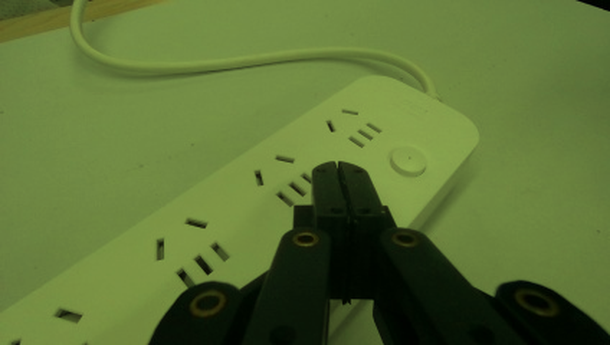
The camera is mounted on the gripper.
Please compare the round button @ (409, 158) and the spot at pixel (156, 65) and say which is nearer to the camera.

the round button @ (409, 158)

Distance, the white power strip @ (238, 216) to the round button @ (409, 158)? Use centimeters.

approximately 7.1cm

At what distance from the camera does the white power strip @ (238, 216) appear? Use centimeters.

approximately 11.0cm

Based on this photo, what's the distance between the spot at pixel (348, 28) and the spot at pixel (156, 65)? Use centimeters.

approximately 15.4cm

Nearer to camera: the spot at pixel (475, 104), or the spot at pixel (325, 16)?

the spot at pixel (475, 104)

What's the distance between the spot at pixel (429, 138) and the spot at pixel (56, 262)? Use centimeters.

approximately 16.6cm

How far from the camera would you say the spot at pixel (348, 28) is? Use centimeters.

approximately 25.9cm

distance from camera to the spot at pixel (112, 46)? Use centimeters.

approximately 23.1cm

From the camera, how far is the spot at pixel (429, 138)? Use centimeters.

approximately 13.8cm

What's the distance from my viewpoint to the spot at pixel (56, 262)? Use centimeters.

approximately 12.8cm

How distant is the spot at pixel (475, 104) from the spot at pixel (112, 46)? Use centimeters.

approximately 26.1cm

